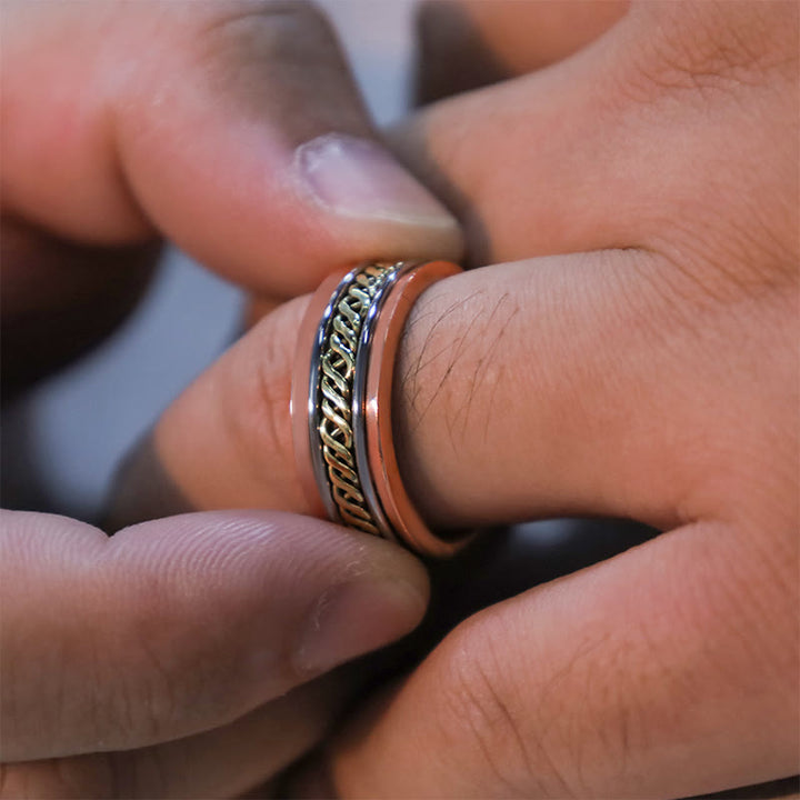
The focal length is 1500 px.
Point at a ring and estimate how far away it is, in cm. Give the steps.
Pixel: (360, 401)
Opposite edges: (356, 268), (362, 530)
Size in the image = √((362 - 356)² + (530 - 268)²) = 262 px
Actual size ≈ 2.1 cm
Distance = focal length × actual size / size in the image = 1500 × 2.1 / 262 = 12.0 cm
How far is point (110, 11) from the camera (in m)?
0.137
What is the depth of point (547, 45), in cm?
14.8
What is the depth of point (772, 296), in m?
0.113
